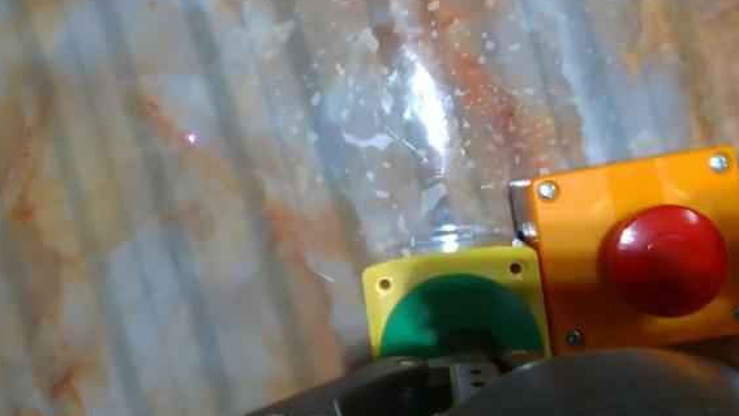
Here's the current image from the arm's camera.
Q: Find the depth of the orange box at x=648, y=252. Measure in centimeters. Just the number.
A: 20.6
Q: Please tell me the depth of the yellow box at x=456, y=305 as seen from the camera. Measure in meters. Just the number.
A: 0.212
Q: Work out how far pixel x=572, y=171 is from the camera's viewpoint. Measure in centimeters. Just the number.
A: 23.2
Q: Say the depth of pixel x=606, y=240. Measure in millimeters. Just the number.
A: 226
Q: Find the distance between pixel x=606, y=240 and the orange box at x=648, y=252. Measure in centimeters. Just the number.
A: 2.1
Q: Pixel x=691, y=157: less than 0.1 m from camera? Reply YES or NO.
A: NO.
